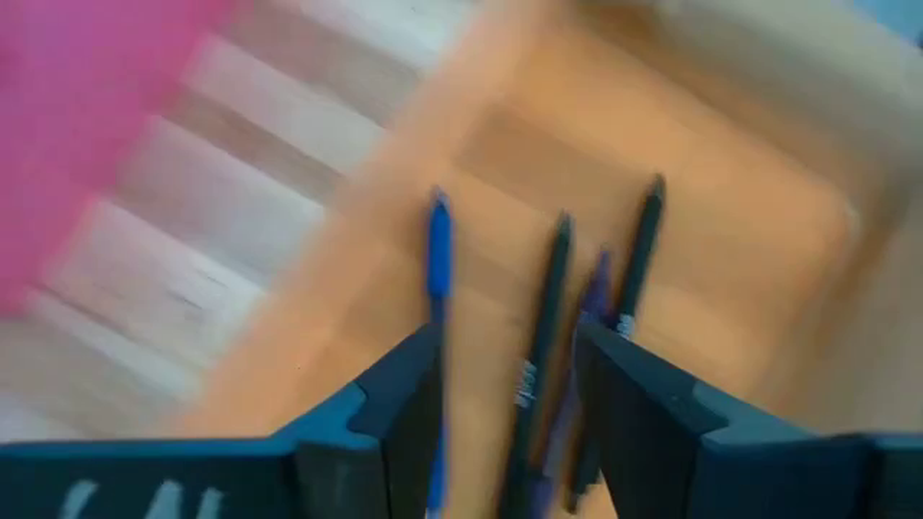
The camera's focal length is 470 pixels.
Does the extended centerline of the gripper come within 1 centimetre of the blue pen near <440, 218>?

no

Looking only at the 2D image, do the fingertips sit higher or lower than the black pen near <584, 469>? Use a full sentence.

In the 2D image, the fingertips appear higher than the black pen near <584, 469>.

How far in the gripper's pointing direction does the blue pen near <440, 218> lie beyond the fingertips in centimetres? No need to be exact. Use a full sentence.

The fingertips would draw even with the blue pen near <440, 218> after a forward move of 10 centimetres.

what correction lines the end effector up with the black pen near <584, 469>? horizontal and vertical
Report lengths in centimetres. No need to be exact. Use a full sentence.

Depth aside, aligning with the black pen near <584, 469> needs a move of 4 centimetres right and 10 centimetres down.

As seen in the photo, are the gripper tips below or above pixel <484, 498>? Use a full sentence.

The gripper tips appear above pixel <484, 498> in the photo.

